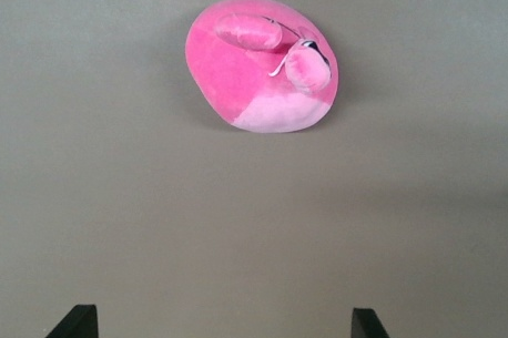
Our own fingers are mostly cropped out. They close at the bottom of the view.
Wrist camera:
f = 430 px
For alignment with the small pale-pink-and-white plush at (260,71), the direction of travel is right.
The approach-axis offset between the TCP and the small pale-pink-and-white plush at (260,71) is 0.284 m.
